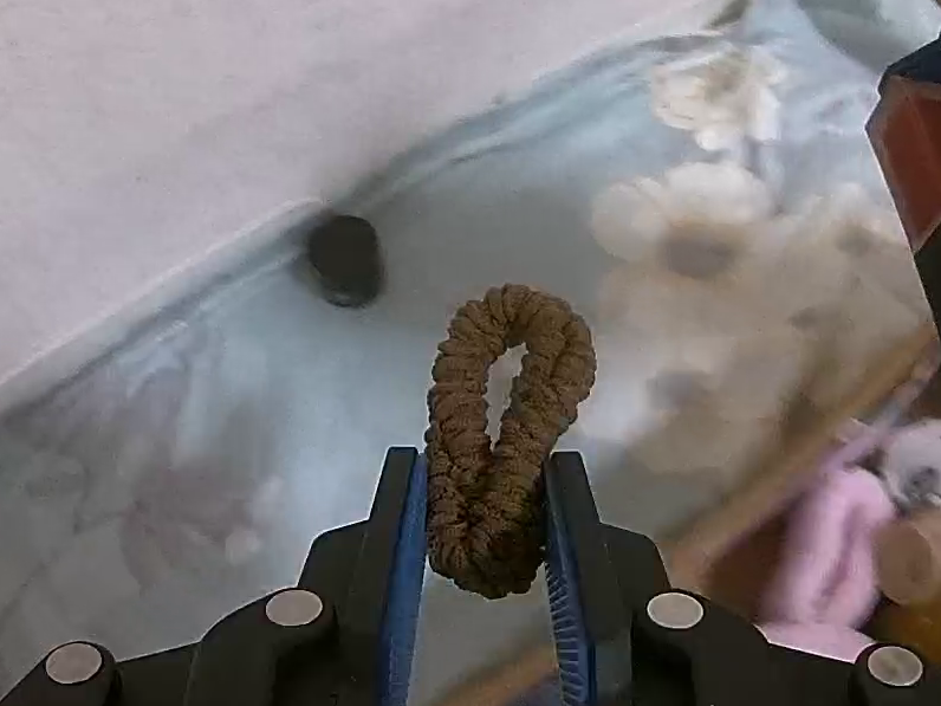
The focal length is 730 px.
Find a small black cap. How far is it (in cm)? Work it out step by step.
Location: (345, 261)
Edge pixels: (298, 249), (386, 271)
Span in pixels = sqrt((386 - 298)**2 + (271 - 249)**2) = 91 px
Actual span ~ 4.4 cm
Distance = focal length * actual span / span in pixels = 730 * 4.4 / 91 = 35.3 cm
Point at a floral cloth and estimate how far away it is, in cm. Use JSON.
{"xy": [201, 418], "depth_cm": 32.7}
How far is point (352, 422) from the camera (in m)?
0.33
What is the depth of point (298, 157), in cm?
31.9
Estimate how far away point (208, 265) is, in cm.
33.2
